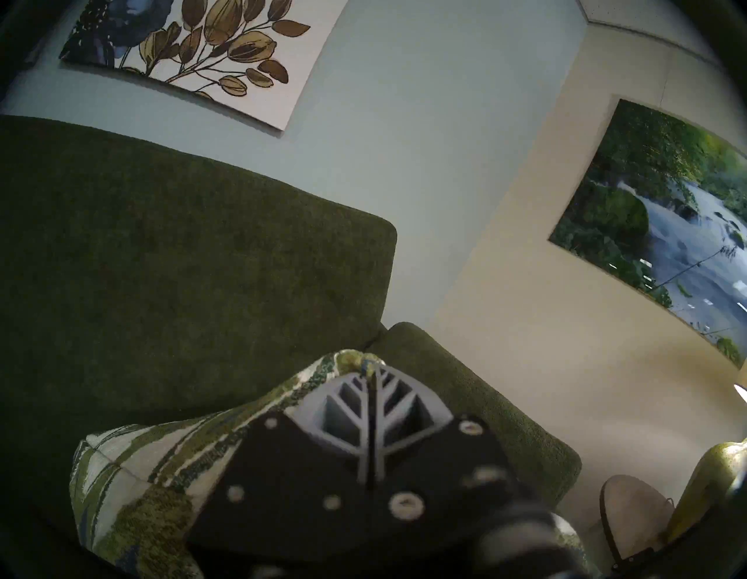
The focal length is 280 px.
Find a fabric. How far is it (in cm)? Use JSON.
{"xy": [543, 461], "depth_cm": 41.3}
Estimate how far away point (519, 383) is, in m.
1.362
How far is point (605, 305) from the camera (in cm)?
111.8
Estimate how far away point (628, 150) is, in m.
1.044
